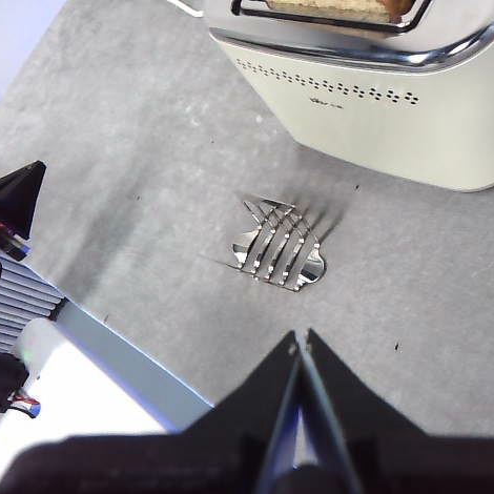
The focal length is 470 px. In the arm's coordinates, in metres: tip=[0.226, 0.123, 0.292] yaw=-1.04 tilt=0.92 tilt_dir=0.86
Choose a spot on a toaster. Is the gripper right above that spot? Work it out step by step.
Toaster: at (434, 95)
Spot straight below the gripper: (445, 453)
Gap right in the image ≈ 0.039 m (measured parallel to the ground, though from here the point appears left of the landing spot)
Gap up in the image ≈ 0.193 m
Image right, in the arm's axes = (cos(yaw), sin(yaw)) = (cos(-1.04), sin(-1.04)) = (0.506, -0.862)
Image up, in the arm's axes = (-sin(yaw), cos(yaw)) = (0.862, 0.506)
Move = gap right × image right + gap up × image up = 0.039 × (0.506, -0.862) + 0.193 × (0.862, 0.506) = (0.186, 0.064) m
Target = tip + move = (0.226, 0.123) + (0.186, 0.064) = (0.412, 0.187) m
Length of the move = √(0.186² + 0.064²) = 0.197 m
Lined up (within 0.02 m)? 0.197 ≥ 0.02, so no
